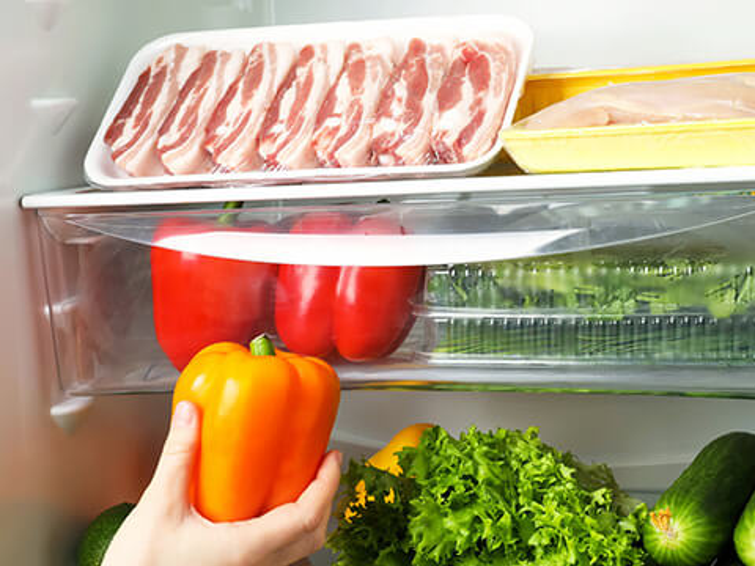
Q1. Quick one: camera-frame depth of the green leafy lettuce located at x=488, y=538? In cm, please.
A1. Roughly 85.6 cm from the viewpoint.

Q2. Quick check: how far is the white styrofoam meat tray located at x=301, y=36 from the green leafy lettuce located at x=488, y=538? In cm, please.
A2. 34.7 cm or so.

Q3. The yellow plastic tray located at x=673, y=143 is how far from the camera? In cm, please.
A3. The yellow plastic tray located at x=673, y=143 sits about 82.0 cm away.

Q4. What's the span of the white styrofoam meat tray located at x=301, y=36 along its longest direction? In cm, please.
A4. It measures roughly 27.5 cm.

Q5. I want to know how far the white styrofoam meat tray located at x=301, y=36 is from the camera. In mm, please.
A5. 982 mm.

